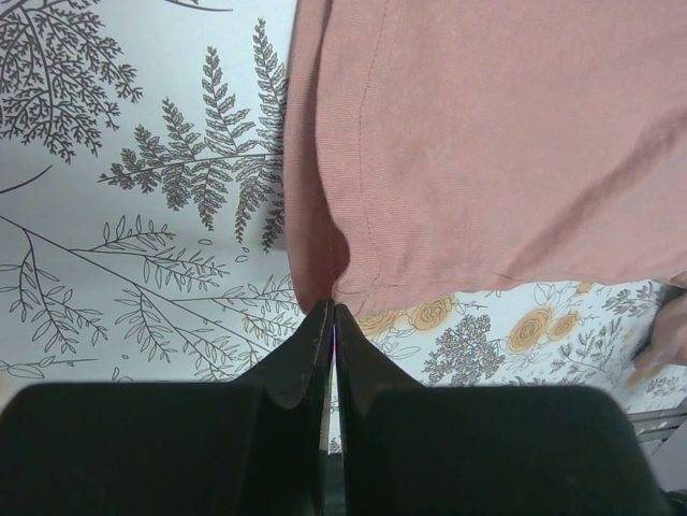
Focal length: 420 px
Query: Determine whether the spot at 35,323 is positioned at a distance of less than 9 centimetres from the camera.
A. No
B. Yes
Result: A.
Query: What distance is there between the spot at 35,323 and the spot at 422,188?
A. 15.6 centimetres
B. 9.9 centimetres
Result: A.
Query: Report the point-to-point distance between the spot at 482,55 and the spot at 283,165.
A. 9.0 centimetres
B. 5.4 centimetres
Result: A.
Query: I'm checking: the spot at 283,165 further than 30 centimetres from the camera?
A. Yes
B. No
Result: B.
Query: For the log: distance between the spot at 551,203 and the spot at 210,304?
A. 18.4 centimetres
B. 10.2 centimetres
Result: A.
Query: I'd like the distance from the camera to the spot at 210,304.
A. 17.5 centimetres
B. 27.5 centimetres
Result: A.
